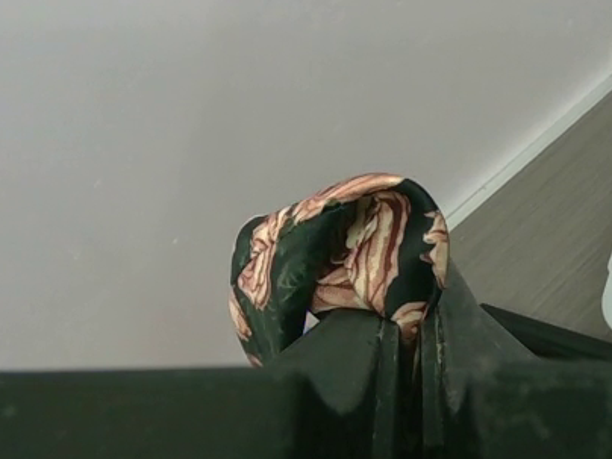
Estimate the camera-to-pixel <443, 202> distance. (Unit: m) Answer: 0.81
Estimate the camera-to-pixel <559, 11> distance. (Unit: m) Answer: 0.73
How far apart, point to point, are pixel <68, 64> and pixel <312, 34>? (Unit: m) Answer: 0.21
